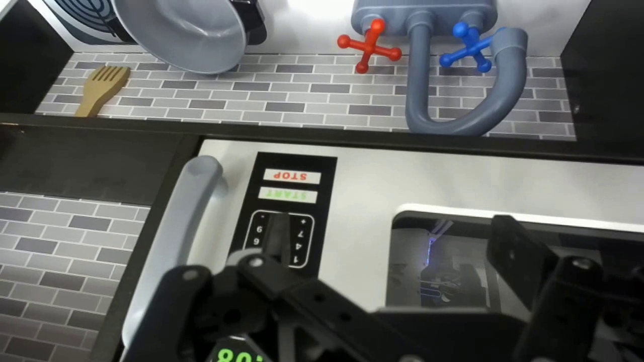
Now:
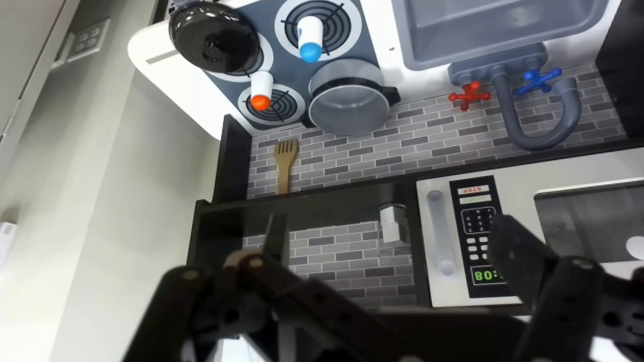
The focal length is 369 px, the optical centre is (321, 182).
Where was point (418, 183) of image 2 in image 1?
[206, 144]
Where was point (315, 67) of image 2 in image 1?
out of view
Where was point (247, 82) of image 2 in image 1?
out of view
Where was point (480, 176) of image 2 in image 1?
[314, 155]
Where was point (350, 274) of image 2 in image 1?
[106, 288]
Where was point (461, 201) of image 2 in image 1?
[261, 193]
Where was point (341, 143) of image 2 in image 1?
[187, 87]
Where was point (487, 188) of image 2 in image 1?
[317, 179]
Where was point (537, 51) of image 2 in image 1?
[484, 2]
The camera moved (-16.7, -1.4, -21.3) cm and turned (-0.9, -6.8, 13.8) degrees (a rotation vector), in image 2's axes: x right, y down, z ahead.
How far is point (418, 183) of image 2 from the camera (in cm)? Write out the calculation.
Match in image 1: (206, 144)
Lens distortion: small
With the camera's turn undone = (206, 144) rotated by (0.9, 6.8, -13.8) degrees = (246, 162)
Parallax in x = 246 − 418 = -172 px
Pixels from centre = 246 − 321 = -75 px
Depth = (focal length × move right − pixels from centre × move ahead) ÷ parallax = (369 × (-16.7) − (-75) × (-21.3)) ÷ (-172) = (-6162.3 − 1597.5) ÷ (-172) = -7759.8 ÷ (-172) = 45.1 cm
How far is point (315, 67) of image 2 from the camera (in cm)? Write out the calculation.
Match in image 1: out of view, so can't triangulate
Estimated depth ≈ 57.3 cm
